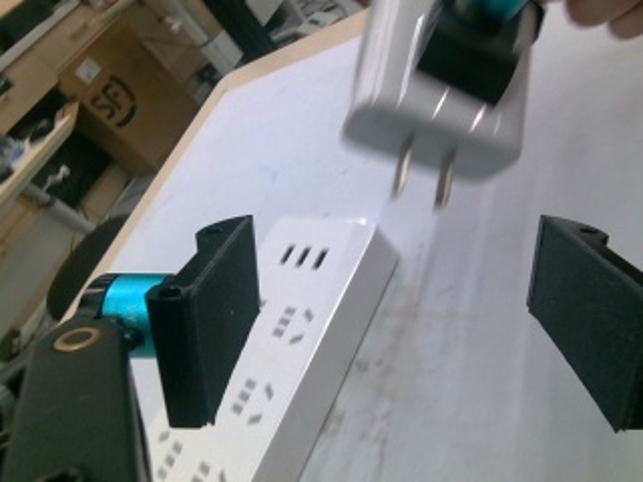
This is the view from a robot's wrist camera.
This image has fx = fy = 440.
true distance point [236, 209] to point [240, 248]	29.9 centimetres
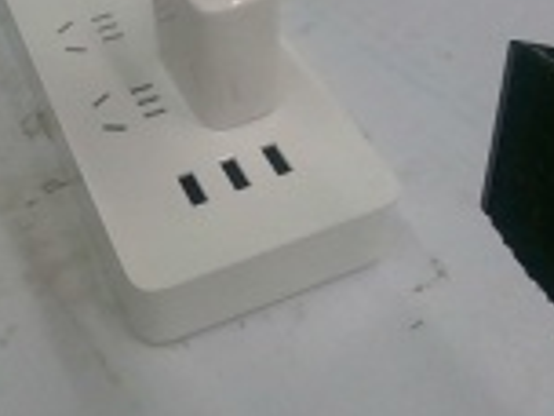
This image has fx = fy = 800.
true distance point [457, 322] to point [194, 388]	8.0 centimetres
